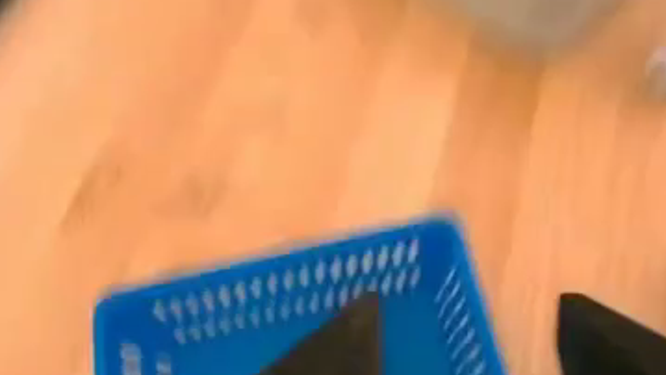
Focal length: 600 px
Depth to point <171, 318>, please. Approximately 27.2 cm.
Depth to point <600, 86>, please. Approximately 34.6 cm.
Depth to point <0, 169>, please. Approximately 36.7 cm.
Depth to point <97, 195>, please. Approximately 35.1 cm.
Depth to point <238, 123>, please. Approximately 36.3 cm.
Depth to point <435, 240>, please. Approximately 26.0 cm.
